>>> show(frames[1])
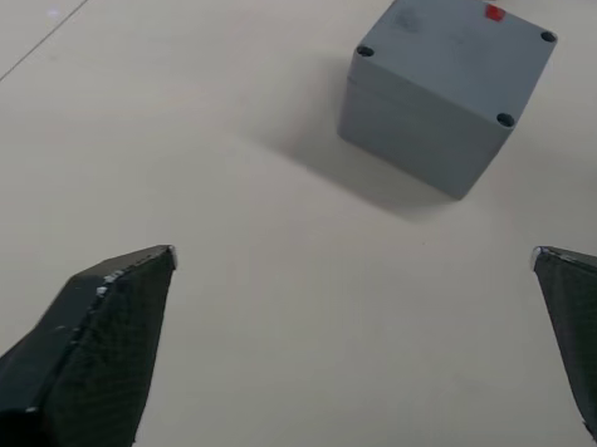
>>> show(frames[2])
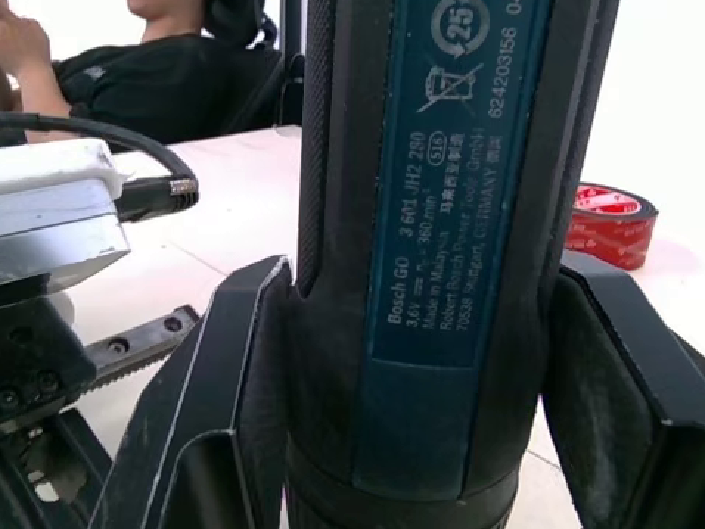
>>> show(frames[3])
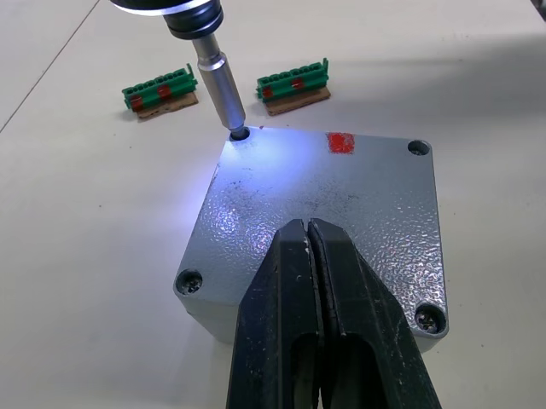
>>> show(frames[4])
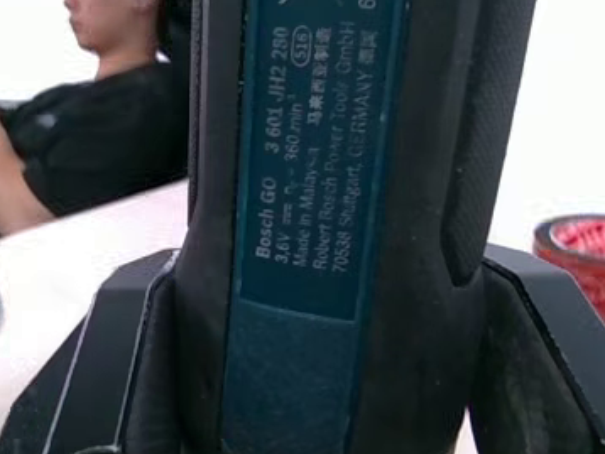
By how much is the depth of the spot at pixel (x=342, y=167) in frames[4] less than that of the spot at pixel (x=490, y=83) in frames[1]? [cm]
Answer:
15.8 cm
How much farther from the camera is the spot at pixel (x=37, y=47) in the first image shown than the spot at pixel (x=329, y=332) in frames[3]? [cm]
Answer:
23.5 cm
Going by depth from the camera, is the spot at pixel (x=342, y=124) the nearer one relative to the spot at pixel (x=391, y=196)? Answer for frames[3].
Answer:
no
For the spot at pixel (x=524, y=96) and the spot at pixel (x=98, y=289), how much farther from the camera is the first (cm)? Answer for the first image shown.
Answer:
15.1 cm
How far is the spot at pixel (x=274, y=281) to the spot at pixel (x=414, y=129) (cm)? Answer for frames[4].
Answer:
2.1 cm
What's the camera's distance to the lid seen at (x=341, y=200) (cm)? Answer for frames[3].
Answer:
11.4 cm
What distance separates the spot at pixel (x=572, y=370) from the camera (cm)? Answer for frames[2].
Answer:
7.4 cm
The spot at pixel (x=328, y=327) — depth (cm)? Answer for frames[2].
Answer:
7.7 cm
